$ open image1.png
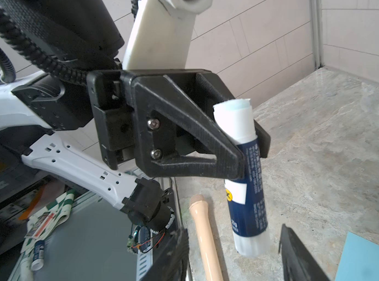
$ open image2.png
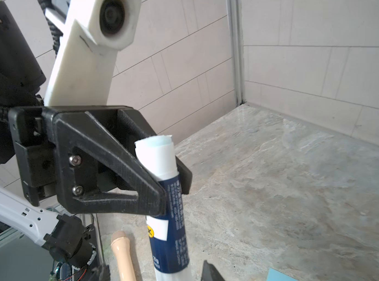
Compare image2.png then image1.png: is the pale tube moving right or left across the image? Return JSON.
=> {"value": "right"}
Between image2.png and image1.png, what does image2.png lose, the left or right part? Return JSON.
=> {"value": "left"}
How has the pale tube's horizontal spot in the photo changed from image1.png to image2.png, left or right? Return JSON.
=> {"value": "left"}
